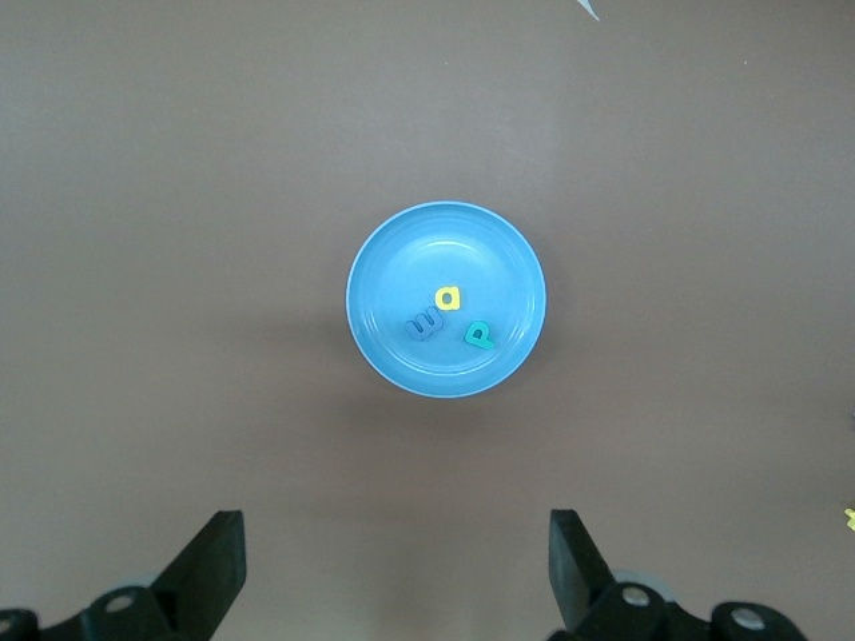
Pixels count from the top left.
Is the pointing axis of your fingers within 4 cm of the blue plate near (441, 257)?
no
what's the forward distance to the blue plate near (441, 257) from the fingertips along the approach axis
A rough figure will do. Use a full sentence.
The fingertips would draw even with the blue plate near (441, 257) after a forward move of 37 cm.
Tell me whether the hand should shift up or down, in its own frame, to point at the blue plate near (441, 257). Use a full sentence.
In the end effector's frame, pointing straight at the blue plate near (441, 257) requires the gripper to move up.
